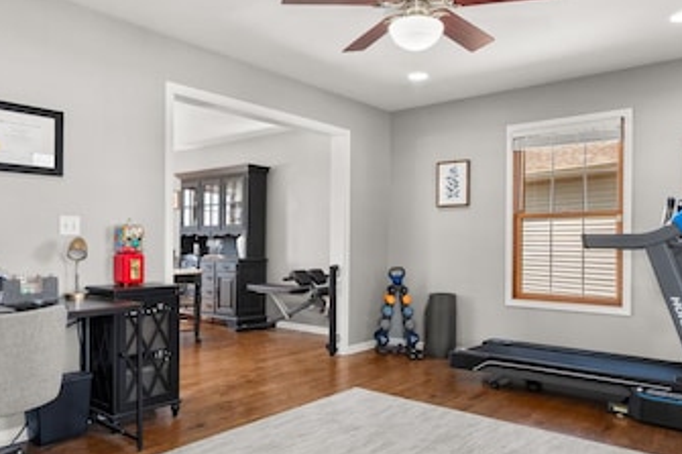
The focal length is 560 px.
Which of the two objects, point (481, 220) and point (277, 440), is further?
point (481, 220)

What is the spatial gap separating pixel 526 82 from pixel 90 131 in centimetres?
373

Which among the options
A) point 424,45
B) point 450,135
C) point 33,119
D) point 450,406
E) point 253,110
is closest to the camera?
point 424,45

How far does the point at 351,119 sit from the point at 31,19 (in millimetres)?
3132

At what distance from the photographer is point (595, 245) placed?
13.0 ft

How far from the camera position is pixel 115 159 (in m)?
3.70

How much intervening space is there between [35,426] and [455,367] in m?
3.04

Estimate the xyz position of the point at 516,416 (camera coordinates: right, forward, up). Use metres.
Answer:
(1.18, 3.69, -1.28)

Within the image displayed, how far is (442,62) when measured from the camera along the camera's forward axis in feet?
15.1

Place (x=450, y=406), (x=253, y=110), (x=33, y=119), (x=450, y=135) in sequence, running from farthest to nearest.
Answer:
(x=450, y=135) > (x=253, y=110) > (x=450, y=406) > (x=33, y=119)

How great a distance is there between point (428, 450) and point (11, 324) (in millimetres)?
2177

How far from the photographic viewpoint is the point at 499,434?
10.8ft

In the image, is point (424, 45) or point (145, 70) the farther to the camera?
point (145, 70)

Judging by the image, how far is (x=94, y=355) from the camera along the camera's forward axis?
342 centimetres

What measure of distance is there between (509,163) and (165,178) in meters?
3.20

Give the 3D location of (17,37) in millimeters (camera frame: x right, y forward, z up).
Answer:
(-1864, 3254, 1080)

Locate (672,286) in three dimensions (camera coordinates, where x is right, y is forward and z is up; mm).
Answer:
(2148, 3614, -392)

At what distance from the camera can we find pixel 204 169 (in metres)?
8.36

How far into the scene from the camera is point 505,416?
3.68 meters

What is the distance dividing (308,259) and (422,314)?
1.97 m

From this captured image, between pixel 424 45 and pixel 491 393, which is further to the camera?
pixel 491 393

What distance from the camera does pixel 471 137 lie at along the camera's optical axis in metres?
5.67

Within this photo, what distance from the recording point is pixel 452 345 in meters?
5.51
